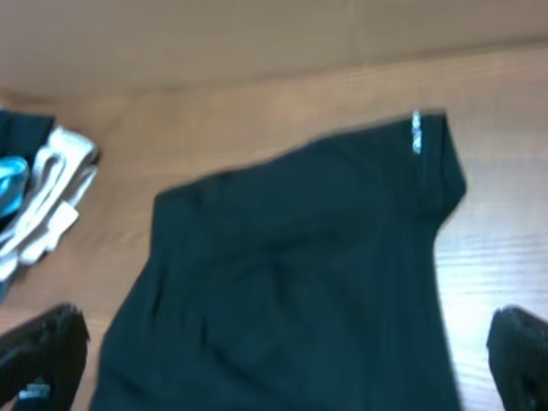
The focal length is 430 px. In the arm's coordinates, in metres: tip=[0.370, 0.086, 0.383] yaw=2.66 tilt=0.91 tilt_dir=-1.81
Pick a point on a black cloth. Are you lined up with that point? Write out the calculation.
Black cloth: at (277, 317)
Where the gripper would land if lowered straight down: (402, 365)
Offset right in the picture: about -0.135 m
Offset up in the picture: about 0.051 m
Picture right, in the arm's axes = (cos(yaw), sin(yaw)) = (cos(2.66), sin(2.66)) = (-0.886, 0.463)
Picture up, in the arm's axes = (-sin(yaw), cos(yaw)) = (-0.463, -0.886)
Move = offset right * picture right + offset up * picture up = -0.135 * (-0.886, 0.463) + 0.051 * (-0.463, -0.886) = (0.096, -0.108) m
Target = tip + move = (0.370, 0.086) + (0.096, -0.108) = (0.466, -0.022) m
Distance to move = sqrt(0.096^2 + (-0.108)^2) = 0.144 m
Lined up (within 0.02 m)? 0.144 >= 0.02, so no
